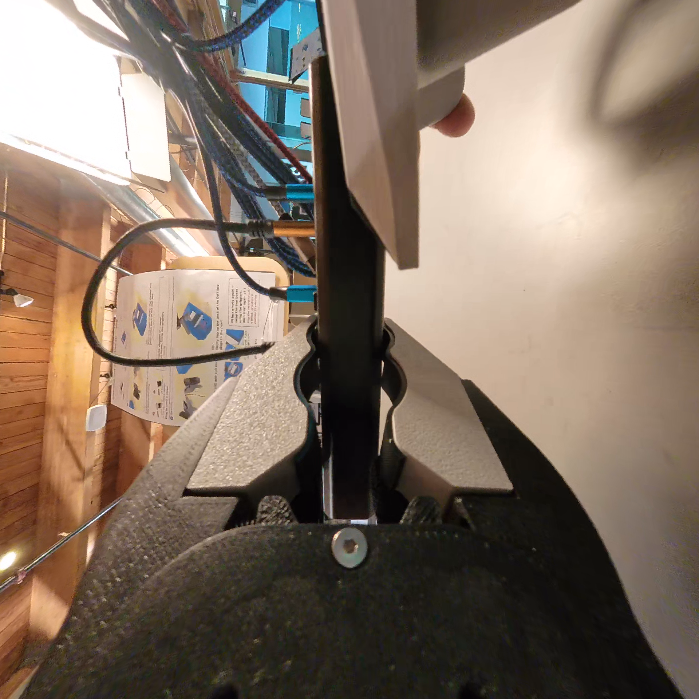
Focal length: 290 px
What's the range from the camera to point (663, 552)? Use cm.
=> 8.7 cm
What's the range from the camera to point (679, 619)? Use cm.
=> 8.3 cm
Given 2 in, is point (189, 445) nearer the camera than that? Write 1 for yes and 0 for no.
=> 0
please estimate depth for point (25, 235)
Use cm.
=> 259.2 cm
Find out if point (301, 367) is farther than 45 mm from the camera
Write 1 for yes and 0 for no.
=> 1
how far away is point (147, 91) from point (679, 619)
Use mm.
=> 854 mm
